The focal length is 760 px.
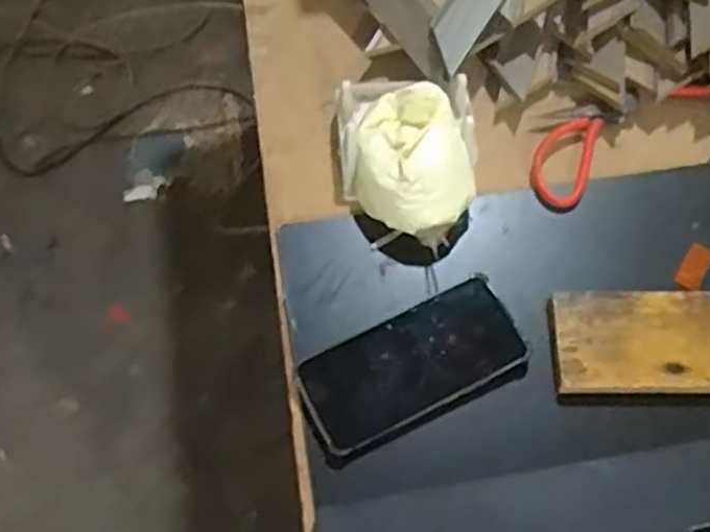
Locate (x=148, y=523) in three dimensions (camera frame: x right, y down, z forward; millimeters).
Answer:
(-362, 452, 1335)

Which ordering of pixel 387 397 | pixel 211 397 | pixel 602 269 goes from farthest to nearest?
1. pixel 211 397
2. pixel 602 269
3. pixel 387 397

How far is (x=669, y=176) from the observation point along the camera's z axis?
2.063 feet

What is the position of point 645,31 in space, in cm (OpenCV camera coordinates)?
(25.3, -20.4, 65.3)

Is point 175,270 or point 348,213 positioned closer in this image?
point 348,213

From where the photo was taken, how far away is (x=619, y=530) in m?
0.502

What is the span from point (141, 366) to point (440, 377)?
0.995 meters

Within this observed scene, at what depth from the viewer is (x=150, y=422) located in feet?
4.563

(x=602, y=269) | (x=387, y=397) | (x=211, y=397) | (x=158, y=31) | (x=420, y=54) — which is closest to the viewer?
(x=387, y=397)

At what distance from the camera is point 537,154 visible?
24.86 inches

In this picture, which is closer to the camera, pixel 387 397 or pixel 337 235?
pixel 387 397

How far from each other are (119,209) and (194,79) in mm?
368

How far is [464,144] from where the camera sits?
60.3 cm

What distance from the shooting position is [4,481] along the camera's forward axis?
4.397ft

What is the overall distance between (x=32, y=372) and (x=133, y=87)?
0.618m

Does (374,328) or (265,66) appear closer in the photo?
(374,328)

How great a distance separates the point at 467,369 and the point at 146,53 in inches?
50.04

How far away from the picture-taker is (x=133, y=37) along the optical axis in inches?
60.93

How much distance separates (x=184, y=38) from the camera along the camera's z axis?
1.624 m

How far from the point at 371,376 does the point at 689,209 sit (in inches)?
11.84

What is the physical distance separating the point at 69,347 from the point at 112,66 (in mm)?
574

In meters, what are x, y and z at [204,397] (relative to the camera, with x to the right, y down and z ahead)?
(-0.279, 0.245, 1.406)

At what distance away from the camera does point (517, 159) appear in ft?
2.106
